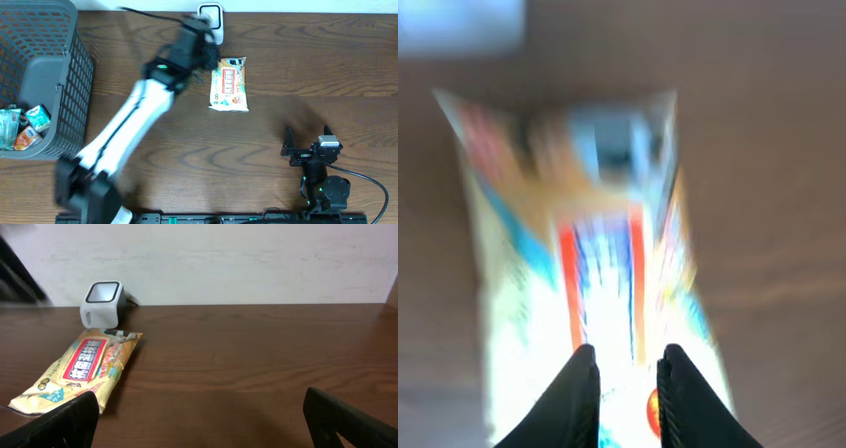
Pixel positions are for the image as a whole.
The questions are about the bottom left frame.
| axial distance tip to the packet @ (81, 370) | 18.1cm |
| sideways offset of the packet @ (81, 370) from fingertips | left: 17.6cm |
